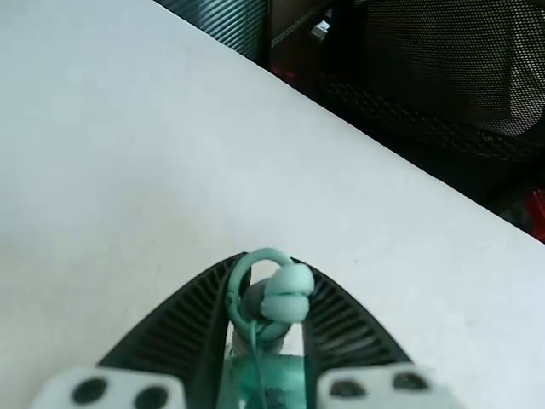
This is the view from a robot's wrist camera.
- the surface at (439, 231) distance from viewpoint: 41.5 centimeters
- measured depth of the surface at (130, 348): 8.7 centimeters
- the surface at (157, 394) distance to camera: 7.3 centimeters
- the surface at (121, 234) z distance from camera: 35.9 centimeters
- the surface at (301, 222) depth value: 39.5 centimeters
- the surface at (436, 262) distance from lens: 39.6 centimeters
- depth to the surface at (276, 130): 44.8 centimeters
